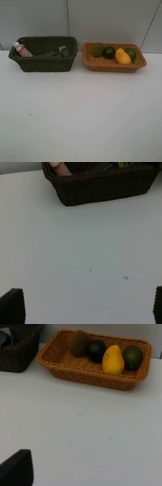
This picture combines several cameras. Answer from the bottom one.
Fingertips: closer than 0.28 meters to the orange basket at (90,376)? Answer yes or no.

No

